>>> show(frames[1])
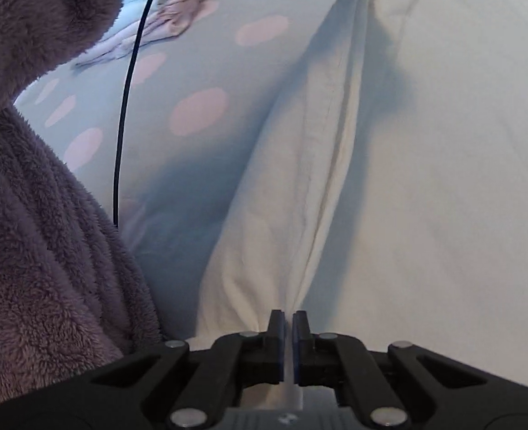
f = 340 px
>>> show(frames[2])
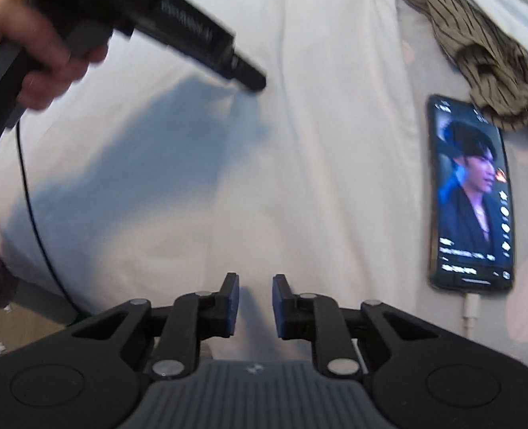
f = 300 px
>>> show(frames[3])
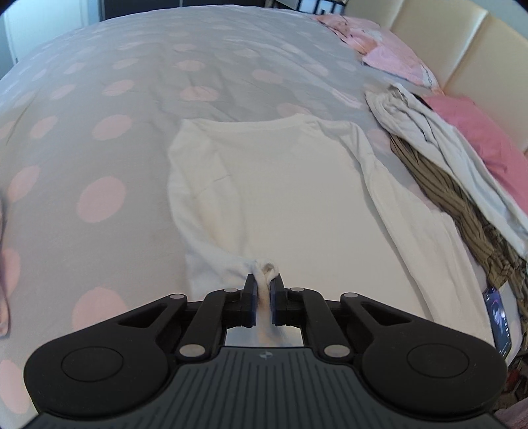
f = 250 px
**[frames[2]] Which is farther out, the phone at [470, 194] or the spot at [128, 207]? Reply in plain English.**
The spot at [128, 207], by depth.

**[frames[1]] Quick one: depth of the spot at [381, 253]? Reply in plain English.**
21.8 centimetres, roughly.

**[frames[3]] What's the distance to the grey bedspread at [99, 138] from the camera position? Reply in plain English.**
Roughly 31.5 centimetres from the viewpoint.

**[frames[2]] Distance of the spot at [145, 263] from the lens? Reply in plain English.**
Depth: 19.7 centimetres.

